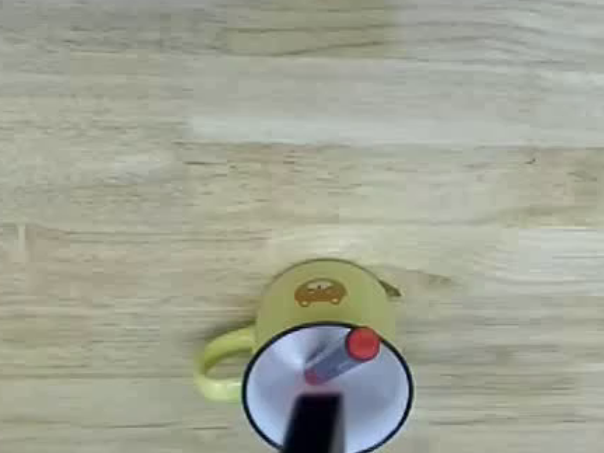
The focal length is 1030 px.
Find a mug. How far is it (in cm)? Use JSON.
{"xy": [372, 408], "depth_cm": 60.9}
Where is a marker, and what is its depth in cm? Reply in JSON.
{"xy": [344, 355], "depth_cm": 55.6}
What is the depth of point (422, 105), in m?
0.592
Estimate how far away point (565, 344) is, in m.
0.687
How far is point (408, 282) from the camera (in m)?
0.653
